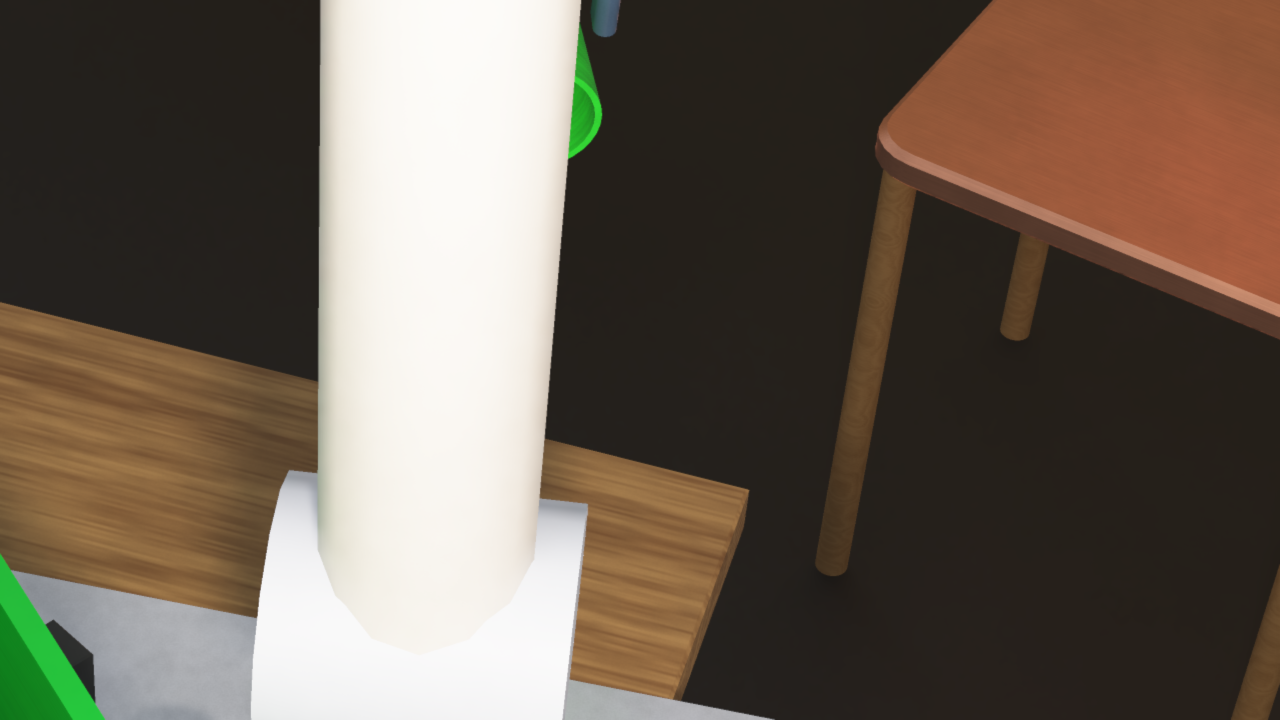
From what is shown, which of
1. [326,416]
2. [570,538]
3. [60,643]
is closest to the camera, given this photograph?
[326,416]

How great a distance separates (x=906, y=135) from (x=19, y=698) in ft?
4.160

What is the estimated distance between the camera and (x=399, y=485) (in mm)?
1090

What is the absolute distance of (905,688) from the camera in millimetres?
2541

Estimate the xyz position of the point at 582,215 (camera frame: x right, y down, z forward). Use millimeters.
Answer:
(-56, -141, 2978)

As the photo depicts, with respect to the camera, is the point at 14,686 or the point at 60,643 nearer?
the point at 14,686

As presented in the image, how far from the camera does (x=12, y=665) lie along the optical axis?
3.917ft

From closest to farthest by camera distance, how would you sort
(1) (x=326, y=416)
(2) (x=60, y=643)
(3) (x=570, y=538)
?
(1) (x=326, y=416) < (3) (x=570, y=538) < (2) (x=60, y=643)

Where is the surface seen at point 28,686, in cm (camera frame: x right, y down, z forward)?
(-23.6, 12.6, 118.2)

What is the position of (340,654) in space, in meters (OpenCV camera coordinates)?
(-0.113, 0.111, 1.155)

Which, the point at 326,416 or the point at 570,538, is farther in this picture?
the point at 570,538

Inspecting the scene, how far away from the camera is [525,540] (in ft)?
3.753

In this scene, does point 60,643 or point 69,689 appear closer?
point 69,689

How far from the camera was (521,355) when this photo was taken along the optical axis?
1.059 metres

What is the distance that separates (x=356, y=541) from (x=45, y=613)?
1.108 feet

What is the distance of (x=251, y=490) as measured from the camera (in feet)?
4.866

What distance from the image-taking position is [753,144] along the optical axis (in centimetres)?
308.7

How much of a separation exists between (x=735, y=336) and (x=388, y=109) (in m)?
1.903

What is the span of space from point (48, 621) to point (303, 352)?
1392mm

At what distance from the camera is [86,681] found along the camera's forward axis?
134.8 centimetres

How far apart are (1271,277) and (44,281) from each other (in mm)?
1172

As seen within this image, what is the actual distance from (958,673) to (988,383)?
1.230 ft

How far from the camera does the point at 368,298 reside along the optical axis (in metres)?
1.031
